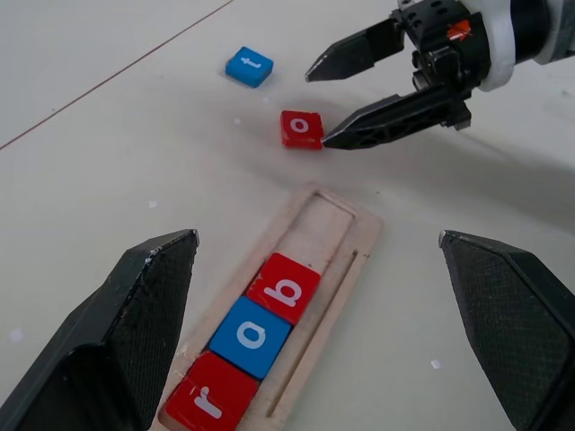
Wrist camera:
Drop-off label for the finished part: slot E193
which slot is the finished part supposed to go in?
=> Slot E193
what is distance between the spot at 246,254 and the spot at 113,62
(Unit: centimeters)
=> 19.4 cm
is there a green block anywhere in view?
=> No, there's no green block in view.
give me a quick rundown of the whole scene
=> A light wooden tray on a pale surface holds three lettered blocks, red r, blue o and red b, with an empty space at the far end. A red o block and a blue t block sit outside it, and a second black gripper at the upper right is right by the red o. Two dark gripper pads frame the bottom corners.
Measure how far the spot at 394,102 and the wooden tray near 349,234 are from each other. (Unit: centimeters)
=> 8.3 cm
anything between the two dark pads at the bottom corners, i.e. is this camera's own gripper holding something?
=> No, its jaws are wide open and it isn't gripping anything.
